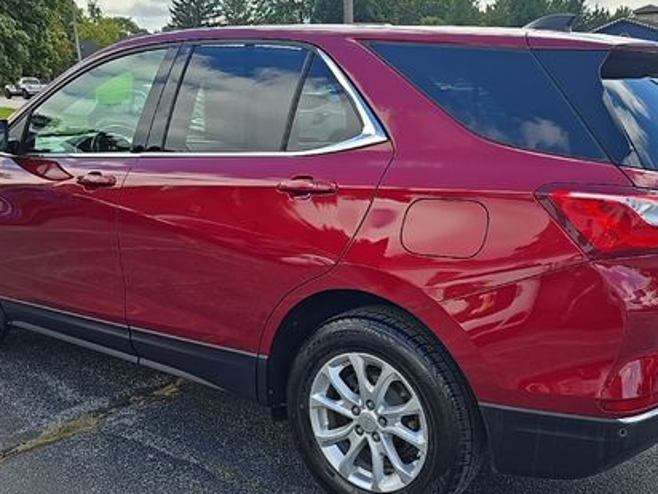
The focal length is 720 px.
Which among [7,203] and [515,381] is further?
[7,203]

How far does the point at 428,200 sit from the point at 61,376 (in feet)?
8.72

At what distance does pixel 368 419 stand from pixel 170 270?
3.67 ft

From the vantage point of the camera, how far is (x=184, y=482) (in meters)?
2.99

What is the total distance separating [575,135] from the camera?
2.30m

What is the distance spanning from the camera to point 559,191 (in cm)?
220

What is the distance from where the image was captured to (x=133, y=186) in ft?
10.7

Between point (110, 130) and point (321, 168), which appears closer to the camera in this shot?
point (321, 168)

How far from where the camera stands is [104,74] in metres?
3.74

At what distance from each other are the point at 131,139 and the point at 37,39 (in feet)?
97.3

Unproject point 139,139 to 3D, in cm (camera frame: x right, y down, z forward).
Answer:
(-86, -49, 339)

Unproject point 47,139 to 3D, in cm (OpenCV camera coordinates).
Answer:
(-145, -55, 388)

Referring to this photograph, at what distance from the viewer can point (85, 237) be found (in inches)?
140

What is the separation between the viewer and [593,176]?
2206 millimetres

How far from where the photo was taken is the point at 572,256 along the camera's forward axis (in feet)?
7.09

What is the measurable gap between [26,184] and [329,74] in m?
1.88

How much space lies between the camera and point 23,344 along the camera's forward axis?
4.65 meters

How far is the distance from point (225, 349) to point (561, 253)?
1506 mm

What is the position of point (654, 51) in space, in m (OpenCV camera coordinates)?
(1.19, -0.71, 2.61)

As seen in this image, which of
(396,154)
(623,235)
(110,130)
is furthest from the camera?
(110,130)

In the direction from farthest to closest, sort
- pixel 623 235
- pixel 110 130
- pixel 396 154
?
pixel 110 130
pixel 396 154
pixel 623 235

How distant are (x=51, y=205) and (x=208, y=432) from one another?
1.37 m

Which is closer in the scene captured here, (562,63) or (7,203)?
(562,63)
